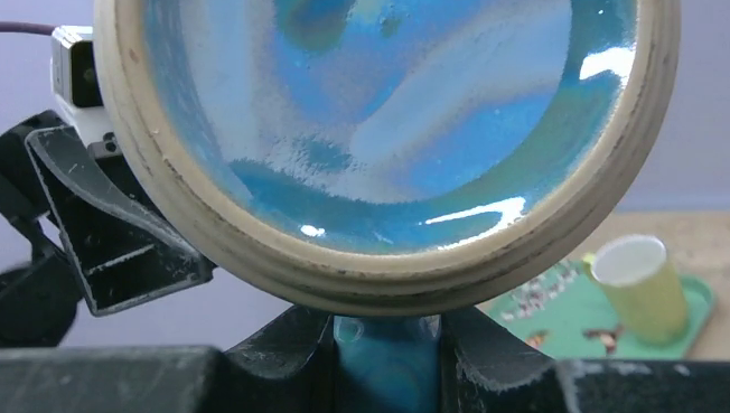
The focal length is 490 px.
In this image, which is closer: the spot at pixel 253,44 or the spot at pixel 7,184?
The spot at pixel 253,44 is closer to the camera.

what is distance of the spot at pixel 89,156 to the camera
Depth: 26.1 cm.

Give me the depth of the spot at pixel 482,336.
Approximately 8.5 cm.

